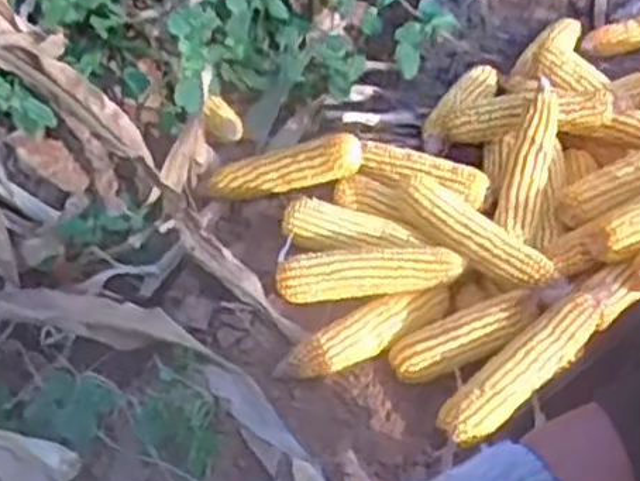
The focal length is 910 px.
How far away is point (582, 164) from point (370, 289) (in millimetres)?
344

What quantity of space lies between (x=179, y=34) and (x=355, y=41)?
1.258 feet

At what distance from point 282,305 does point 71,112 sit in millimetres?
363

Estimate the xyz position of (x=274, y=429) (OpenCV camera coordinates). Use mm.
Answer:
(-46, 191, 908)

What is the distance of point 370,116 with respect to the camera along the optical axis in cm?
123.5

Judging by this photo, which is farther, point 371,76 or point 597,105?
point 371,76

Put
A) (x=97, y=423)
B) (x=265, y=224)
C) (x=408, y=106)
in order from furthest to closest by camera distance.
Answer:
1. (x=408, y=106)
2. (x=265, y=224)
3. (x=97, y=423)

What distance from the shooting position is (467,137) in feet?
3.81

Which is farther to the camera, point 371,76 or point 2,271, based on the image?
point 371,76

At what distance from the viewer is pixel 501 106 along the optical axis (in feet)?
3.77

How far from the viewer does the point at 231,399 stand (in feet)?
3.03

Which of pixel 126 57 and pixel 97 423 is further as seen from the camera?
pixel 126 57

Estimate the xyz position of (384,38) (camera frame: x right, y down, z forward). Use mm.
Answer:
(96, -293, 1356)

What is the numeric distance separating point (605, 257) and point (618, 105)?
0.23 meters

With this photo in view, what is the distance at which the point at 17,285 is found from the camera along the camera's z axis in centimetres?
102.4

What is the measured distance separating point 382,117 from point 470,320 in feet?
1.29

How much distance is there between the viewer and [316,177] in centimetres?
110.5

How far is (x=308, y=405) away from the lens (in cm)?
93.6

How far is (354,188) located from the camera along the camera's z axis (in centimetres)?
110.7

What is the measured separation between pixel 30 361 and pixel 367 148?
478 millimetres

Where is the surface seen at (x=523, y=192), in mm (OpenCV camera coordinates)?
(242, -56, 1069)

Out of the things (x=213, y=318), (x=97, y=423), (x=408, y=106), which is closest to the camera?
(x=97, y=423)

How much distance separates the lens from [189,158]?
117.0cm
